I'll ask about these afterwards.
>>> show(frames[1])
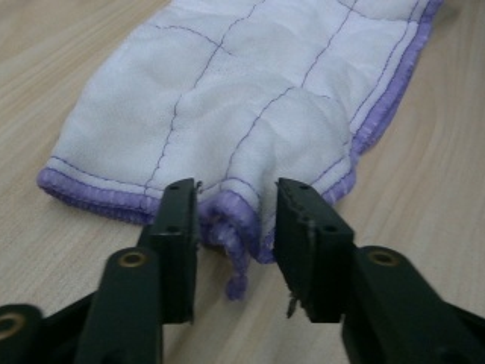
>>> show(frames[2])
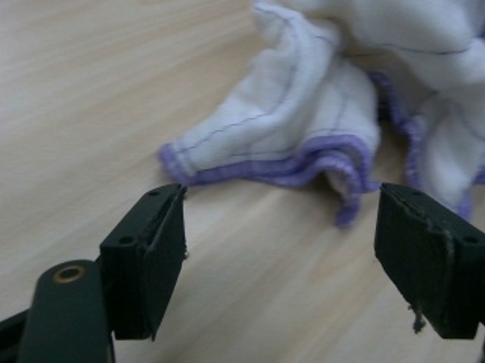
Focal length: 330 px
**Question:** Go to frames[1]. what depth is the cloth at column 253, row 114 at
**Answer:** About 0.12 metres

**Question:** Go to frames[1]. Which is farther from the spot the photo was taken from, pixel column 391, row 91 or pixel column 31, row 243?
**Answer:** Pixel column 391, row 91

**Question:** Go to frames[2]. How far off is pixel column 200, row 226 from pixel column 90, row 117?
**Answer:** About 0.07 metres

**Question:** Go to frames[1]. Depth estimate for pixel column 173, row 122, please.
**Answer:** About 0.13 metres

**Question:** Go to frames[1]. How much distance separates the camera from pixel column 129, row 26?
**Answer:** About 0.17 metres

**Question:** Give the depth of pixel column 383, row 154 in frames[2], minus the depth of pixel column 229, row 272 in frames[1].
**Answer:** 0.05 metres

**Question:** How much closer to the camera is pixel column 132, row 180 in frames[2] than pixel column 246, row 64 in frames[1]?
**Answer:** 0.02 metres

